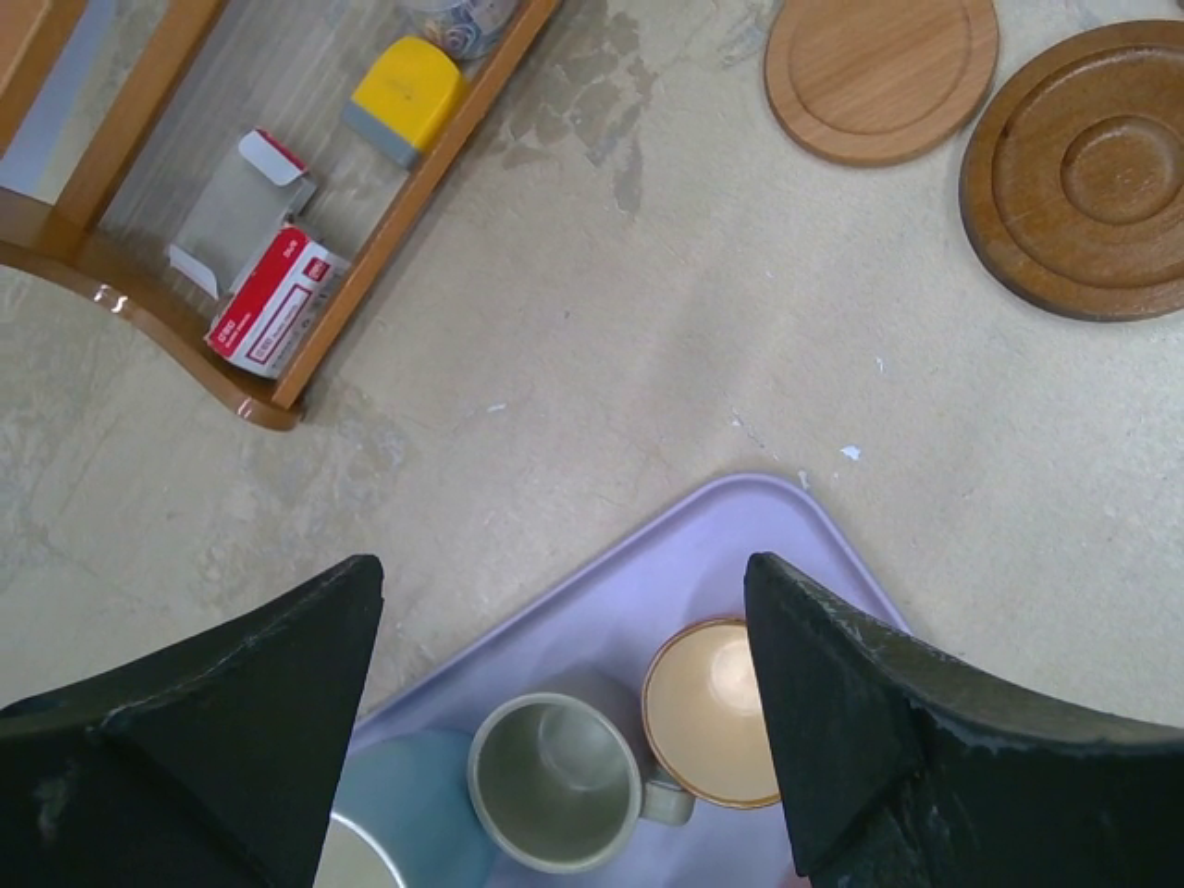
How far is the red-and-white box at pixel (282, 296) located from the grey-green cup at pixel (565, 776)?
~24.7 centimeters
